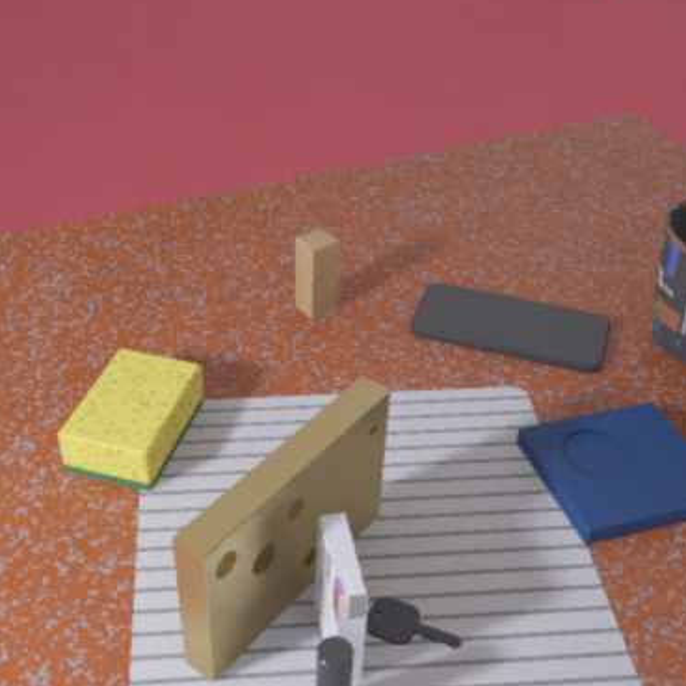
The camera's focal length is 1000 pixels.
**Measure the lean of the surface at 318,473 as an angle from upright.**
0 degrees

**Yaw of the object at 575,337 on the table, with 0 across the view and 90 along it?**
18 degrees

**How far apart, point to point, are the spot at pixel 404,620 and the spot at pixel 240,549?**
122 mm

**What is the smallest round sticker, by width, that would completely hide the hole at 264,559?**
20 mm

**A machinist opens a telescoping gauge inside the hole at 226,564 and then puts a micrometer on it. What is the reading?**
16 mm

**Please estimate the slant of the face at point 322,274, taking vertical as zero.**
0 degrees

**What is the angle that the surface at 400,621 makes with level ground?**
0 degrees

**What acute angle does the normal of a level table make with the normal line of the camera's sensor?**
53 degrees

